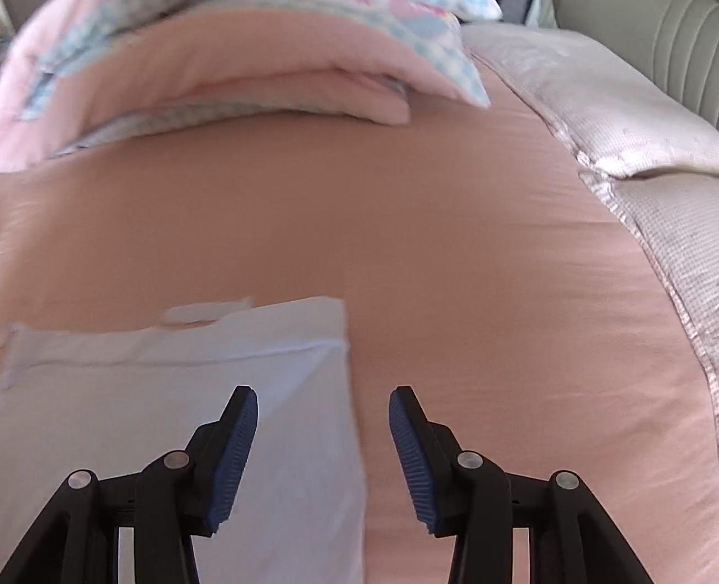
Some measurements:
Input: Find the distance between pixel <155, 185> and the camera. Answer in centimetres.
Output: approximately 35.6 centimetres
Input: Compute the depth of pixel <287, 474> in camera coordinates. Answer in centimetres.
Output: approximately 17.3 centimetres
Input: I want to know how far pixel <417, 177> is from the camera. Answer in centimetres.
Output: approximately 32.4 centimetres
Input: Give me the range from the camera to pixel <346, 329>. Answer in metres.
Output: approximately 0.232 metres
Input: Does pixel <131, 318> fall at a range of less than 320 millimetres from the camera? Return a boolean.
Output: true
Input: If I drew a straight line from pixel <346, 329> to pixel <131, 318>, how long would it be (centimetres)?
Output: approximately 18.6 centimetres
